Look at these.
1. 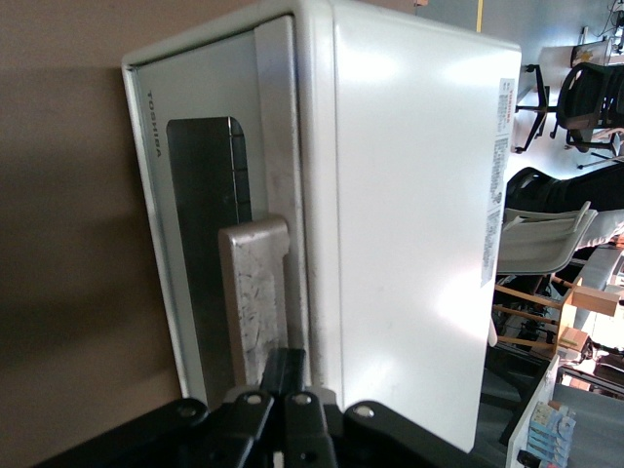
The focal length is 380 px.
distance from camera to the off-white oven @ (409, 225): 19.4 cm.
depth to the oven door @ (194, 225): 23.3 cm.
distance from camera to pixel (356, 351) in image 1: 18.3 cm.
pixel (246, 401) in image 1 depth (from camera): 10.6 cm.
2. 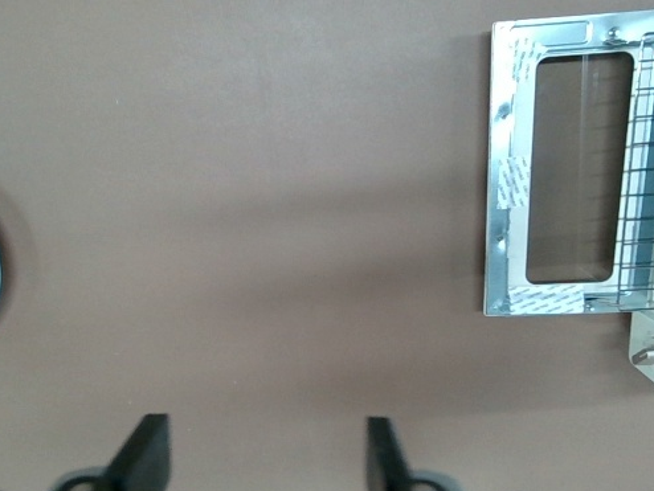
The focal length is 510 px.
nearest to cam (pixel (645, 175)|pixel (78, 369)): Pixel (645, 175).
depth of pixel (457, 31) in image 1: 19.1 cm.
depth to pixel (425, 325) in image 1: 22.9 cm.
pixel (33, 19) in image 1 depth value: 23.3 cm.
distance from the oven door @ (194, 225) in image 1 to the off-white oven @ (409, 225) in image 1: 13.0 cm.
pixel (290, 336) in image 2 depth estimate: 58.6 cm.
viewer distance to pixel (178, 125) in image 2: 52.8 cm.
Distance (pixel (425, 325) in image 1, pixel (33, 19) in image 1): 30.8 cm.
